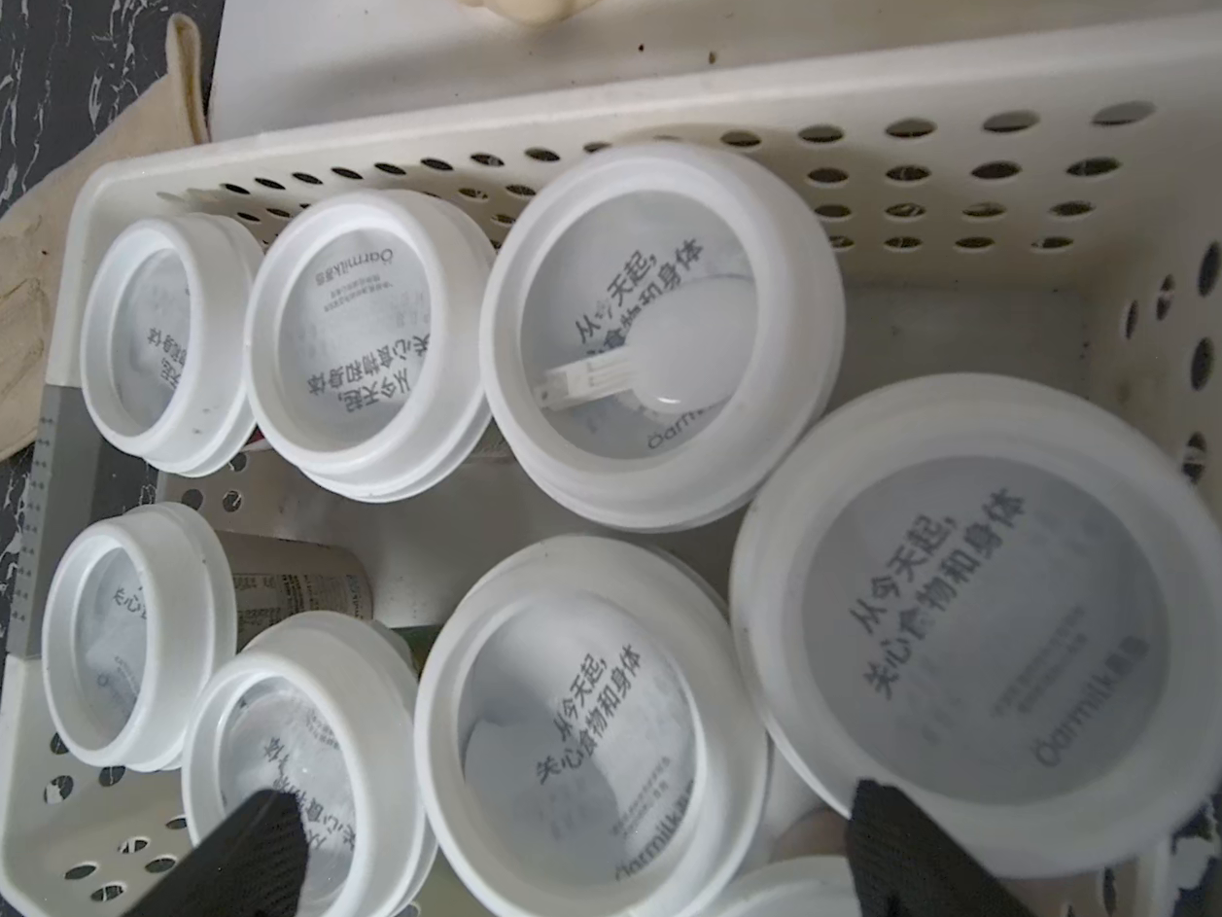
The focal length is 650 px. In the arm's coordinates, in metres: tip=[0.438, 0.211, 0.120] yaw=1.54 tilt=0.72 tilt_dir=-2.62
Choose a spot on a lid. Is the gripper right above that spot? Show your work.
Lid: pixel (593, 726)
Spot straight below the gripper: (644, 765)
Gap right in the image: about -0.011 m
Gap up in the image: about 0.005 m
Image right, in the arm's axes = (cos(yaw), sin(yaw)) = (cos(1.54), sin(1.54)) = (0.031, 1.000)
Image up, in the arm's axes = (-sin(yaw), cos(yaw)) = (-1.000, 0.031)
Move = gap right * image right + gap up * image up = -0.011 * (0.031, 1.000) + 0.005 * (-1.000, 0.031) = (-0.005, -0.011) m
Goal = tip + move = (0.438, 0.211) + (-0.005, -0.011) = (0.433, 0.200) m
Distance to move = sqrt((-0.005)^2 + (-0.011)^2) = 0.012 m
Lined up (within 0.02 m)? 0.012 < 0.02, so yes
